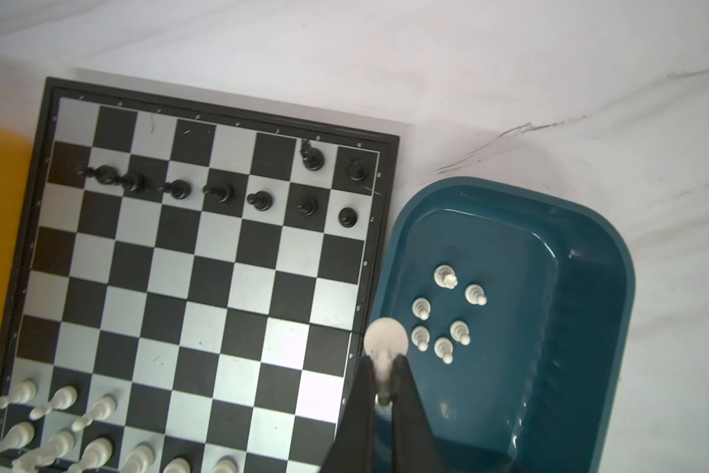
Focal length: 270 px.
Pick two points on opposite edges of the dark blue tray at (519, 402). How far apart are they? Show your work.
Physical span ≈ 16.5 cm
Edge pixels: (373, 305), (621, 357)
Apparent span = √((621 − 373)² + (357 − 305)²) = 253 px
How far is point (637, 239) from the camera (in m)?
0.244
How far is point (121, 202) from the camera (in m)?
0.236
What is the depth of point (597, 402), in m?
0.182
